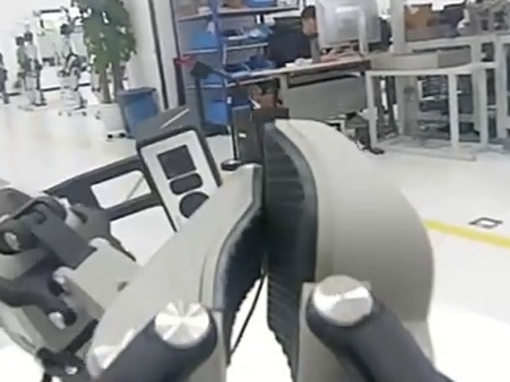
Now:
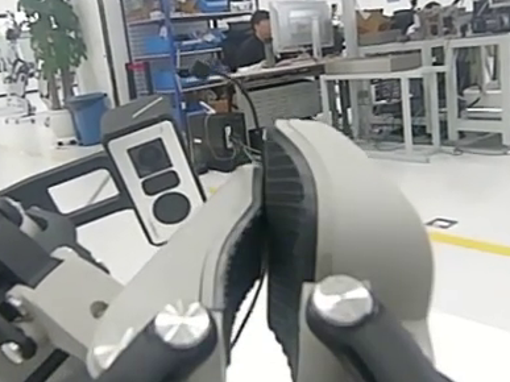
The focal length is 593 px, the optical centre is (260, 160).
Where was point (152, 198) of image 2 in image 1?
[178, 196]
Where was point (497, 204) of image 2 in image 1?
out of view
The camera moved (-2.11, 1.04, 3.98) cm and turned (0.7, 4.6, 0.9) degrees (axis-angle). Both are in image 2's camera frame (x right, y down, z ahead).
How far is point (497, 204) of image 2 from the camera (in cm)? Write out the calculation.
In image 1: out of view, so can't triangulate
Depth ≈ 294.8 cm
